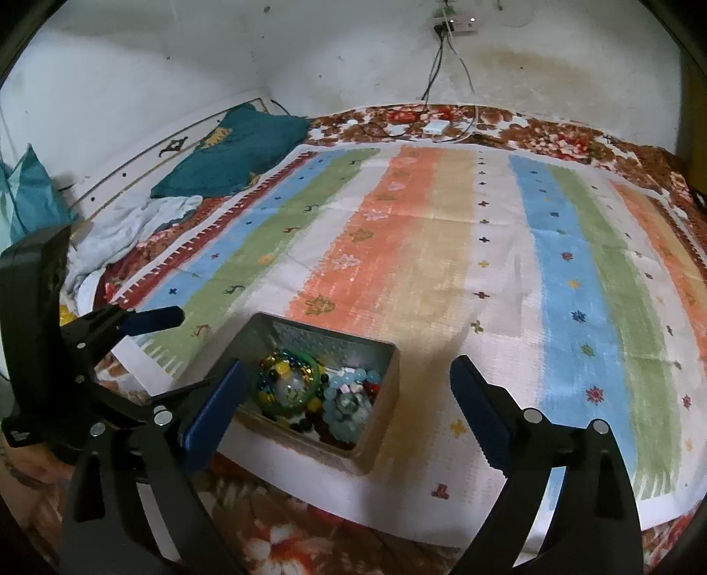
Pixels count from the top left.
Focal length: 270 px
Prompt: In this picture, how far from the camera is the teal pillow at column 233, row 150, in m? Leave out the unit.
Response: 0.773

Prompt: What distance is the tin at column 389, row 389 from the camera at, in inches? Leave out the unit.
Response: 7.3

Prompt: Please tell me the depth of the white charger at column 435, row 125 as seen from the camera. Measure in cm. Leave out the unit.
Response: 83.1

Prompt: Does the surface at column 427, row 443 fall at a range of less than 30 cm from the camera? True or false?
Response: True

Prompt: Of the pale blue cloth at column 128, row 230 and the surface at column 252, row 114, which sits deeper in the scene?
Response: surface at column 252, row 114

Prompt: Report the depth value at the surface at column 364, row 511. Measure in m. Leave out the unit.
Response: 0.158

